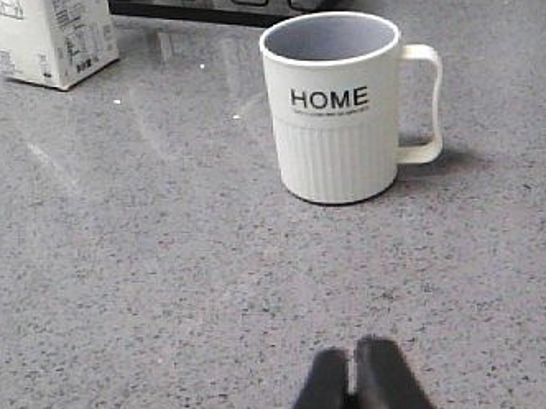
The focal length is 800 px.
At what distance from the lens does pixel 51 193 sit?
1.770ft

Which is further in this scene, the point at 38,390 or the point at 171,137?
the point at 171,137

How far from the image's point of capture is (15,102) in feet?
2.238

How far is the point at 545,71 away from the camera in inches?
23.38

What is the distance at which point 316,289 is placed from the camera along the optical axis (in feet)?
1.352

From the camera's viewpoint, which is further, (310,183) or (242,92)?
(242,92)

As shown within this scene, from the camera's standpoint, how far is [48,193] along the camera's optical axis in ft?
1.772

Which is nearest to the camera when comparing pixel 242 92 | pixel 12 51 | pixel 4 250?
pixel 4 250

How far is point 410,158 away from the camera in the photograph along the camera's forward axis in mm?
493

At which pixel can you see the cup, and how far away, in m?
[337, 105], 0.429 m

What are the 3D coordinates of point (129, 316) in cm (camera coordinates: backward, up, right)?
(-41.8, -5.6, -7.2)

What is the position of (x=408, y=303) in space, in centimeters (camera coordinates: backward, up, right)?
(-39.3, -4.9, 6.7)

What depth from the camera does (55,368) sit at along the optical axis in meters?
0.393

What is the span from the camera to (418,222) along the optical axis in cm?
45.0

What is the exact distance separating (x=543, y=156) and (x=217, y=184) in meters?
0.206

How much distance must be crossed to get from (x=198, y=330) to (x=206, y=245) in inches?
2.84

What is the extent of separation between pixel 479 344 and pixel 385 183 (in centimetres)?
14.0

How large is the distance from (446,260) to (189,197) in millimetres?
172
